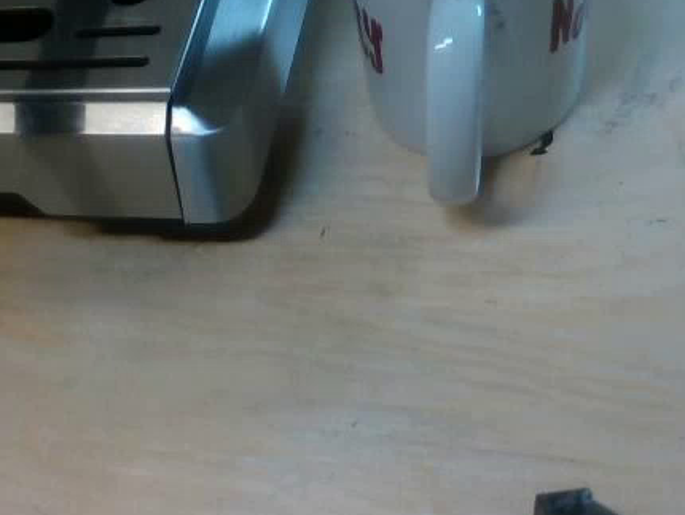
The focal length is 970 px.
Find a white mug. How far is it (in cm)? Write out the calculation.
Location: (513, 61)
Opposite edges: (370, 85), (582, 85)
Apparent span = 582 − 370 = 212 px
True span ≈ 7.7 cm
Depth = focal length × true span ÷ apparent span = 970 × 7.7 ÷ 212 = 35.2 cm
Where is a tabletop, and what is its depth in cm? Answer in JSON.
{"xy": [292, 397], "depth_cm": 32.7}
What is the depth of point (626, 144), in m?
0.353
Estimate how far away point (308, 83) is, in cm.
40.3
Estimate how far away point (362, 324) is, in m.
0.336
